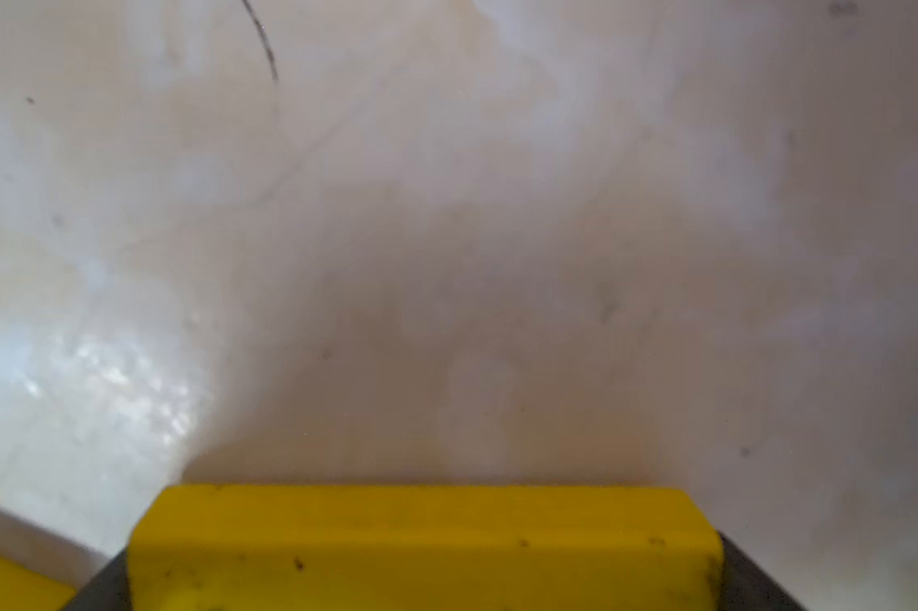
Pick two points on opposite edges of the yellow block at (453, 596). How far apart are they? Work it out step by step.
True span ~ 8.9 cm
Opposite edges: (133, 595), (716, 598)
Span in the image = sqrt((716 - 133)**2 + (598 - 595)**2) = 583 px
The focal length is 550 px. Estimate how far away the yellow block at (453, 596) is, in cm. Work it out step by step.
Distance = focal length * true span / span in the image = 550 * 8.9 / 583 = 8.4 cm
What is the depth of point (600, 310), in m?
0.10
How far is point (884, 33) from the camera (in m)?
0.09
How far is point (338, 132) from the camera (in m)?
0.09
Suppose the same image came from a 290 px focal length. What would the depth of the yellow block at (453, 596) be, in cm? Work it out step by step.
Distance = focal length * true span / span in the image = 290 * 8.9 / 583 = 4.4 cm
